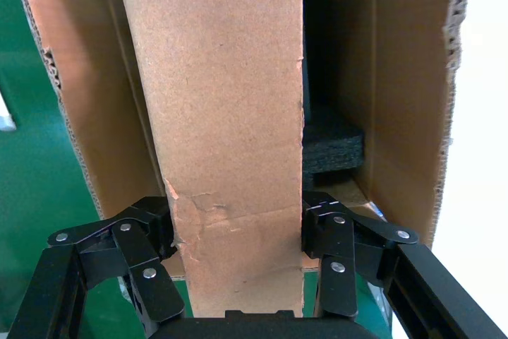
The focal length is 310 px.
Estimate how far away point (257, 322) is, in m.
0.07
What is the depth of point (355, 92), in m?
0.40
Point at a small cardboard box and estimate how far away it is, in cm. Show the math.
Location: (228, 127)
Opposite edges: (158, 158), (300, 157)
Size in pixels = √((300 - 158)² + (158 - 157)²) = 142 px
Actual size ≈ 5.4 cm
Distance from the camera = focal length × actual size / size in pixels = 310 × 5.4 / 142 = 11.8 cm
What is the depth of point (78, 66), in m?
0.27
